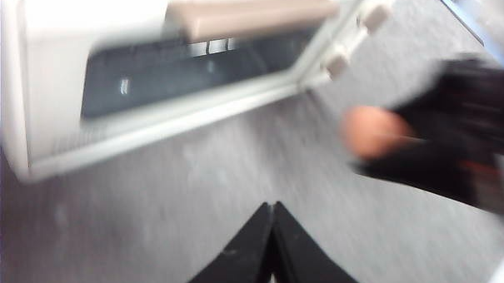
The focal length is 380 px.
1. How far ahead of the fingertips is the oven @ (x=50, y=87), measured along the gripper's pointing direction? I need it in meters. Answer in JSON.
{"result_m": 0.111}
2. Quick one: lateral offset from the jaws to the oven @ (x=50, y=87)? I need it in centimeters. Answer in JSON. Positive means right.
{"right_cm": -13.2}
